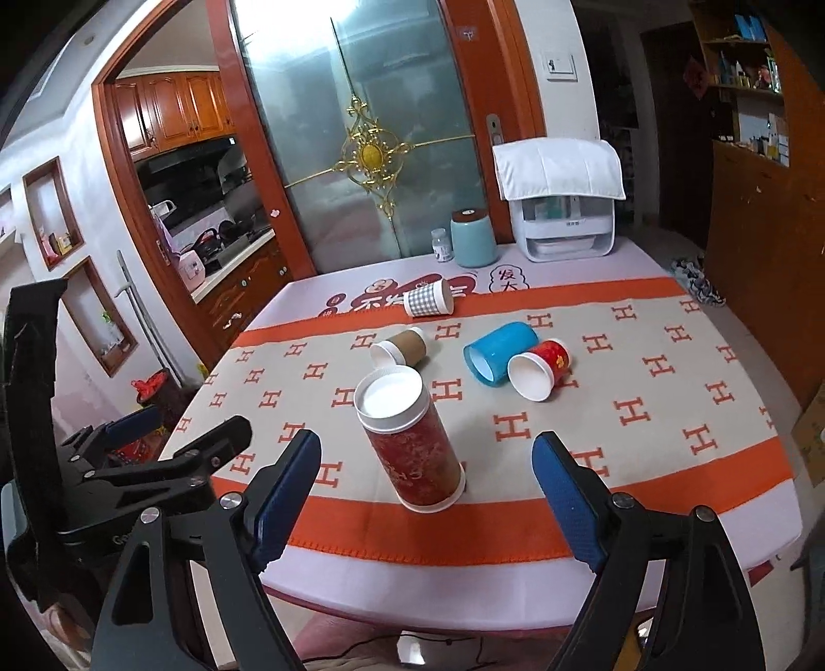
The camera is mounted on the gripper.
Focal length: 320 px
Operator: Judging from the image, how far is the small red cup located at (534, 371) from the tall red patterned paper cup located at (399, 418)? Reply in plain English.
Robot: It's about 0.242 metres.
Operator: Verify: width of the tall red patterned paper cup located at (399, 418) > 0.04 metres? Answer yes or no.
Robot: Yes
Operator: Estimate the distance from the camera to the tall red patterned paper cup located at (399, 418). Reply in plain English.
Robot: It's about 0.257 metres away.
